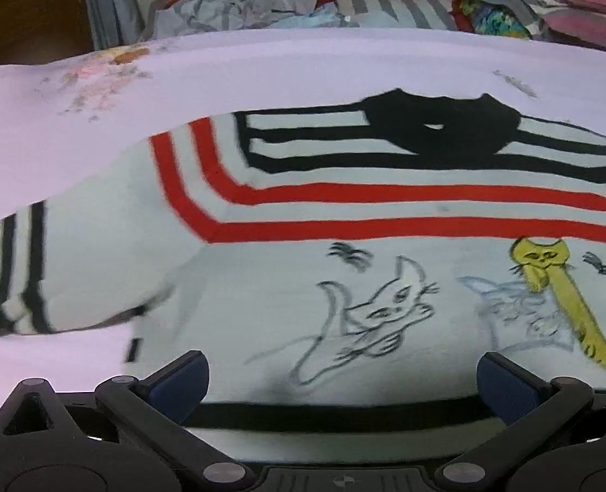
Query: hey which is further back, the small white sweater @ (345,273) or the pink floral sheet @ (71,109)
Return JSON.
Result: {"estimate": "pink floral sheet"}
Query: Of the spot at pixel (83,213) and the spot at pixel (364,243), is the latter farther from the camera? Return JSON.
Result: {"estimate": false}
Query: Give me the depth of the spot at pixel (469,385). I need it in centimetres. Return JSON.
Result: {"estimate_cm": 21.0}
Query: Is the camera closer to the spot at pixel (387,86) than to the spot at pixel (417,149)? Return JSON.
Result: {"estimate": false}
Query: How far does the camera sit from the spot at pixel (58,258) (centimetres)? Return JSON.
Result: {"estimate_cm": 29.7}
